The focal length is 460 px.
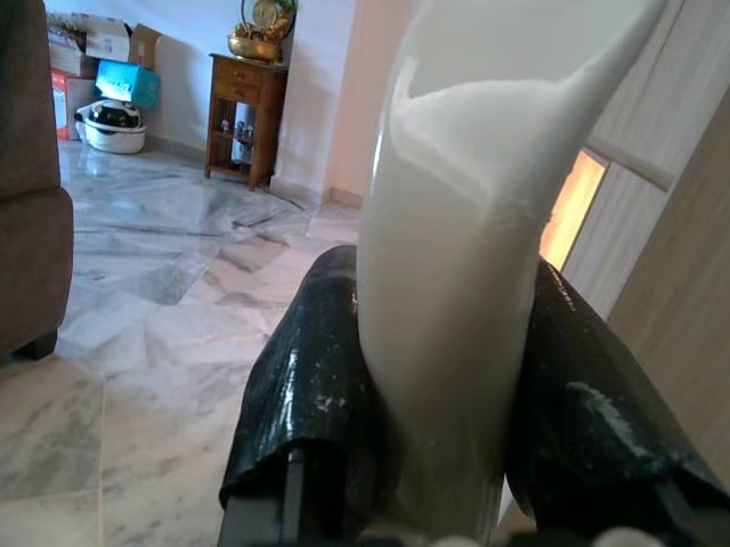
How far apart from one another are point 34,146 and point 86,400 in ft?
1.886

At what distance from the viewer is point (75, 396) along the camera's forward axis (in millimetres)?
1090

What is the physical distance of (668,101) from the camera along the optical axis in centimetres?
88.0

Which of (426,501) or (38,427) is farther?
(38,427)

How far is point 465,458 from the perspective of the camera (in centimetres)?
6.2

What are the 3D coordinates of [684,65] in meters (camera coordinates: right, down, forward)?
(0.605, -0.389, 0.873)

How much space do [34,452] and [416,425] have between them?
1163 mm

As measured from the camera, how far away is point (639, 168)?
89.8 centimetres

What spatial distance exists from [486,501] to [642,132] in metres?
1.086

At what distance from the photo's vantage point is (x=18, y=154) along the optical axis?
88.6cm

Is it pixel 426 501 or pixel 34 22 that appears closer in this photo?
pixel 426 501

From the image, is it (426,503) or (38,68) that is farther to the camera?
(38,68)

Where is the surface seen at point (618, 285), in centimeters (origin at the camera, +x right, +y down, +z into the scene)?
(43.8, 2.5, 79.5)

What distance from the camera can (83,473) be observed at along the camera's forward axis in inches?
36.32

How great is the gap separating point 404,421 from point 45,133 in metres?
1.120

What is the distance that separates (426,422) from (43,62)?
112.3 centimetres

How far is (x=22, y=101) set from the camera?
0.868 meters

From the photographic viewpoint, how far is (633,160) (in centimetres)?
93.7

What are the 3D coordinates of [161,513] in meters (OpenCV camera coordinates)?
(-0.386, 0.462, 0.881)

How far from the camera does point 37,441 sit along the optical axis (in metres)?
0.962

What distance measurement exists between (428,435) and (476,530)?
1.9 cm
